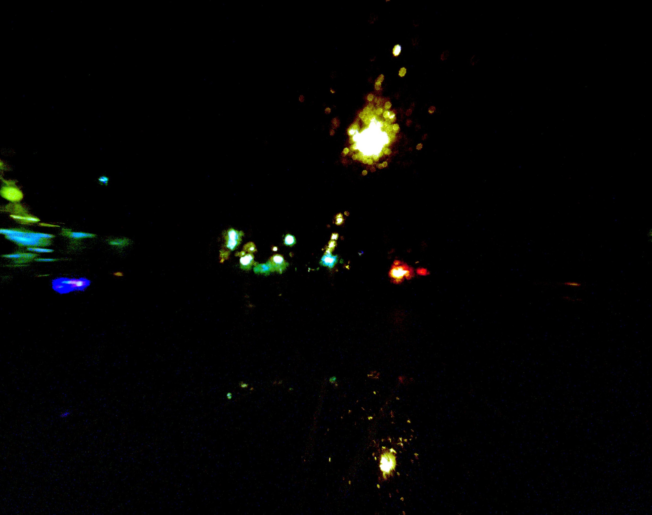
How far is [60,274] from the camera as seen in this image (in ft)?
14.8

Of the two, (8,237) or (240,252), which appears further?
(240,252)

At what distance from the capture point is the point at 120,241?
558 centimetres

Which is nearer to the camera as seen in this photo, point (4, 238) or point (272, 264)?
point (4, 238)

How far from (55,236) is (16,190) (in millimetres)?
1601

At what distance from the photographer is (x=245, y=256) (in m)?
21.8

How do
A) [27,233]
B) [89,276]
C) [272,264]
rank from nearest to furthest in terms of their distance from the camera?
[27,233] < [89,276] < [272,264]

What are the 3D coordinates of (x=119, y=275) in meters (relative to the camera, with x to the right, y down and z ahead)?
(-5.40, 0.40, 5.95)

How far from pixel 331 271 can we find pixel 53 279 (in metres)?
26.6

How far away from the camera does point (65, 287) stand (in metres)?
4.65

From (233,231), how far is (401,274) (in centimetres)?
1764

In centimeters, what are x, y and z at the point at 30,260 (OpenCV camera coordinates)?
(-525, 0, 405)

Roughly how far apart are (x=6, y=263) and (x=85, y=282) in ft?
4.49

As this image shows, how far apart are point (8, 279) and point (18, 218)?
1219 millimetres

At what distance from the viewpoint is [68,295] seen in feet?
15.2

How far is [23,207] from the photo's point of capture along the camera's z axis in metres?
3.45

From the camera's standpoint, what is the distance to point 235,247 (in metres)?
17.3

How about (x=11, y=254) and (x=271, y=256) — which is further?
(x=271, y=256)

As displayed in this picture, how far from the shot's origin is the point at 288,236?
25.0 metres

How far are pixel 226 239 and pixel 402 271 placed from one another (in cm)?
1799

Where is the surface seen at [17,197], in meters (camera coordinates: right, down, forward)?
(-4.75, -0.96, 3.51)

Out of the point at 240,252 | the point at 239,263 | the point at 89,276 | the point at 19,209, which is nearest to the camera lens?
the point at 19,209

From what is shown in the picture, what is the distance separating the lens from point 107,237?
16.9 ft
